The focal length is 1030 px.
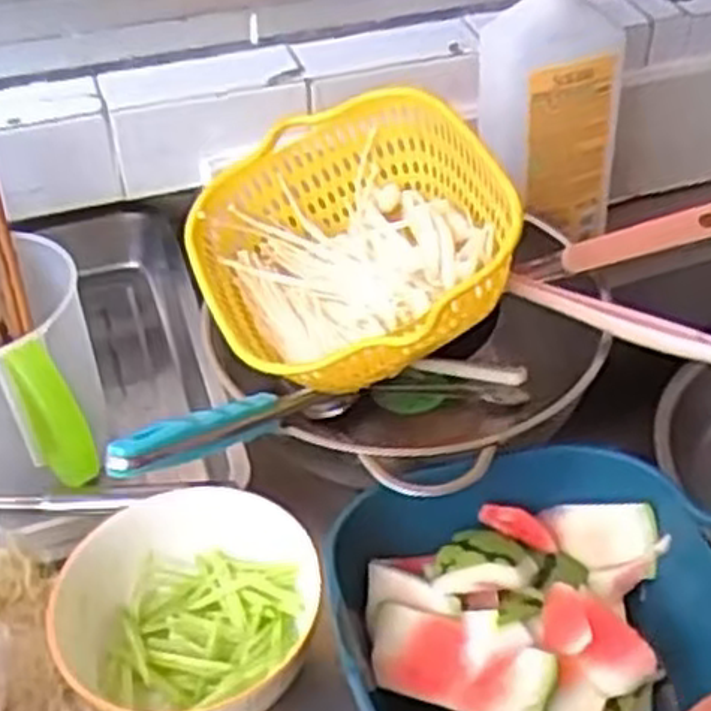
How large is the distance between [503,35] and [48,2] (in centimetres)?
33.1

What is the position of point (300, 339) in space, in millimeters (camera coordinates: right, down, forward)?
(-35, -10, 653)

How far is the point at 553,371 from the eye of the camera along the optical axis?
2.423 ft

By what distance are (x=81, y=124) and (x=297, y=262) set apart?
191 mm

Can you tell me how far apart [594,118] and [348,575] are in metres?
0.400

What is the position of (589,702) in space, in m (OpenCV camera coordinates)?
(0.121, 0.180, 0.528)

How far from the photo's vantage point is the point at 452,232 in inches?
26.61

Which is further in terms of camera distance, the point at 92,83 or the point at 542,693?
the point at 92,83

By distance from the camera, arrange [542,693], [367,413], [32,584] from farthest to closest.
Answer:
[367,413] > [32,584] > [542,693]

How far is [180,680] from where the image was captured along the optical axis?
1.901 ft

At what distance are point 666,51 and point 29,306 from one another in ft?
1.841

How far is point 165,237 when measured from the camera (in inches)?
35.44

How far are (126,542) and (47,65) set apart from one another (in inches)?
14.94

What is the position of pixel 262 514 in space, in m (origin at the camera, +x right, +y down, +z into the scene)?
(-0.055, 0.094, 0.612)

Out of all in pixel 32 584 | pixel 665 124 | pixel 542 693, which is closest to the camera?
pixel 542 693

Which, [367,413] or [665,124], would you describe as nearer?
[367,413]

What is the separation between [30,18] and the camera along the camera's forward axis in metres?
0.753

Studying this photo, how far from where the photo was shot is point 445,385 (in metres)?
0.747

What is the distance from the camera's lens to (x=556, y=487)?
0.629 meters

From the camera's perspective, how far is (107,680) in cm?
58.9

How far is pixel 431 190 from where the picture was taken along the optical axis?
72.6 centimetres

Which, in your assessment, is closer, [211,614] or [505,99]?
[211,614]

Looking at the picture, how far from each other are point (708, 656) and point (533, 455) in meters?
0.154
